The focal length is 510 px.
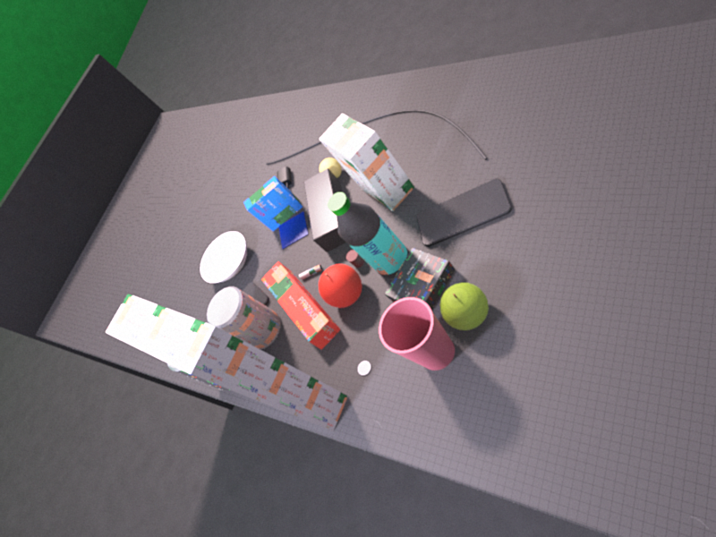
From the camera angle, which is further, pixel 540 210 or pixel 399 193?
pixel 399 193

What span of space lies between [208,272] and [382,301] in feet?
1.348

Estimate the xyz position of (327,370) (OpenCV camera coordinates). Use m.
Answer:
(-0.049, 0.160, 0.801)

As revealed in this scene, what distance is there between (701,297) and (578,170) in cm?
24.6

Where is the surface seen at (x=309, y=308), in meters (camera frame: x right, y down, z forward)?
(-0.079, 0.065, 0.828)

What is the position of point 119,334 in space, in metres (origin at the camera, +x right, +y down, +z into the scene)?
(-0.295, 0.081, 0.629)

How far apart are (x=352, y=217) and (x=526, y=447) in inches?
14.46

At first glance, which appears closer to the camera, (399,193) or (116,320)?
(116,320)

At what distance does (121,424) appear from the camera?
7.020 ft

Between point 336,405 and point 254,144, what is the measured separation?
0.709 metres

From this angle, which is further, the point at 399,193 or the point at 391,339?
the point at 399,193

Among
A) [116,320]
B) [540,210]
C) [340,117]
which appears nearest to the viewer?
[116,320]

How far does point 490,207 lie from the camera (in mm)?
778

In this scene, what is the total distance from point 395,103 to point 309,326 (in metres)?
0.493

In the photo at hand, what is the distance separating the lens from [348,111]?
108.1 centimetres

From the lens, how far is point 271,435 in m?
1.732

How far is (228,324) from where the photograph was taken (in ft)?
2.640

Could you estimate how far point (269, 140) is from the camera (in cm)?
117.9

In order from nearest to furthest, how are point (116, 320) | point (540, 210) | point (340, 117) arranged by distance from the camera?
point (116, 320) < point (540, 210) < point (340, 117)

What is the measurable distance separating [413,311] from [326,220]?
285 millimetres

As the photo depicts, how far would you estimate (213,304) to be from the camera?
0.839 metres

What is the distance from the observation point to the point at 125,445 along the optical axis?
206.9 centimetres

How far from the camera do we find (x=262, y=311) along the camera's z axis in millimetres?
855
